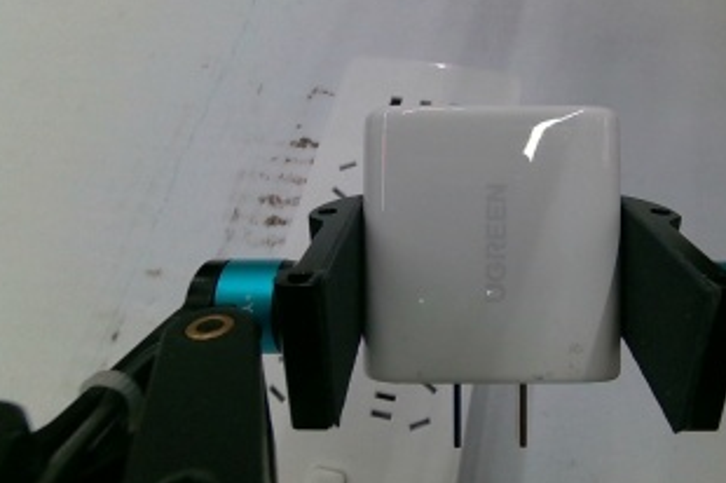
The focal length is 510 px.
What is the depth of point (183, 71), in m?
0.288
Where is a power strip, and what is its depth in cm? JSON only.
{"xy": [378, 463], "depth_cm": 17.2}
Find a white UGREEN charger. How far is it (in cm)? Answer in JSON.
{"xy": [492, 179], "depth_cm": 8.2}
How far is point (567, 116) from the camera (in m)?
0.083
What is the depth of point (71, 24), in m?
0.306
